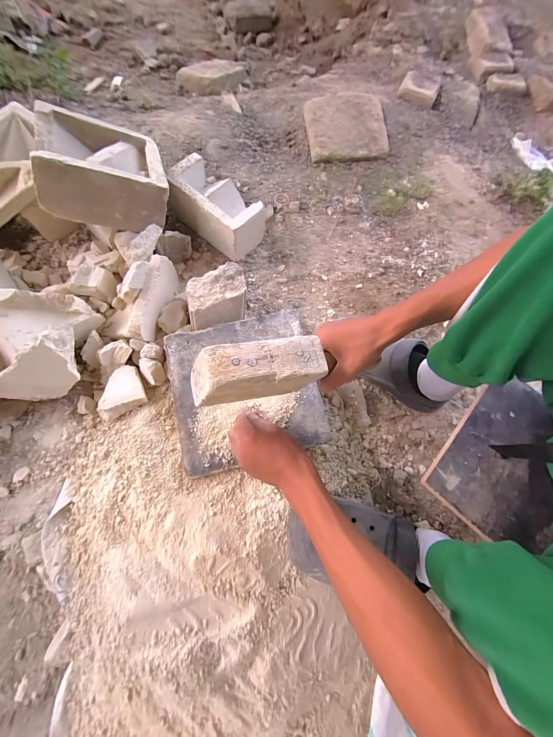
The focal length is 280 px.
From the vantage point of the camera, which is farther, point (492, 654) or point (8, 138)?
point (8, 138)

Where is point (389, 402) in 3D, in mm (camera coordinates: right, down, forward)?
(226, 68, 558)

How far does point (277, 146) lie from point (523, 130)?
2.452 feet

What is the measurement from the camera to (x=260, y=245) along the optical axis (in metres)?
0.66

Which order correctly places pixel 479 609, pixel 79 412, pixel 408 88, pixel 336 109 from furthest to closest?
pixel 408 88 → pixel 336 109 → pixel 79 412 → pixel 479 609

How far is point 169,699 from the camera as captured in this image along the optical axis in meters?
0.35

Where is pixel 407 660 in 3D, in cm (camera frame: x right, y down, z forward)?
(9.7, 21.7, 20.7)

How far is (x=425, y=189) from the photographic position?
704 millimetres

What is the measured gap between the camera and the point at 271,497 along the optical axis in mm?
443

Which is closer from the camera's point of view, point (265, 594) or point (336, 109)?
point (265, 594)

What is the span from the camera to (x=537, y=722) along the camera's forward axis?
148 millimetres

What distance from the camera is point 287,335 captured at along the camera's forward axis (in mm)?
510

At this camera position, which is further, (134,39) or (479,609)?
(134,39)

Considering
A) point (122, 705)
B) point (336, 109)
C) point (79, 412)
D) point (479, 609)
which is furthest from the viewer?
point (336, 109)

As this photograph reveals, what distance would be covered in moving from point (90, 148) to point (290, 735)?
1.01 m

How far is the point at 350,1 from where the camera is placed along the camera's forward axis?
102.4cm

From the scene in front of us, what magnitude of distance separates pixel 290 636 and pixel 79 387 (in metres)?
0.53

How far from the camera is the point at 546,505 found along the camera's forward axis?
40.4 cm

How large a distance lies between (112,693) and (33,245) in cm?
79.2

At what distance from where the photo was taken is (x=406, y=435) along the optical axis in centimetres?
54.3

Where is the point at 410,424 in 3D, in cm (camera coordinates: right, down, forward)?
(26.2, 11.1, 54.6)

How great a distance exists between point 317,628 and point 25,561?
1.450ft

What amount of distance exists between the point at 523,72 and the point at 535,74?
35 mm
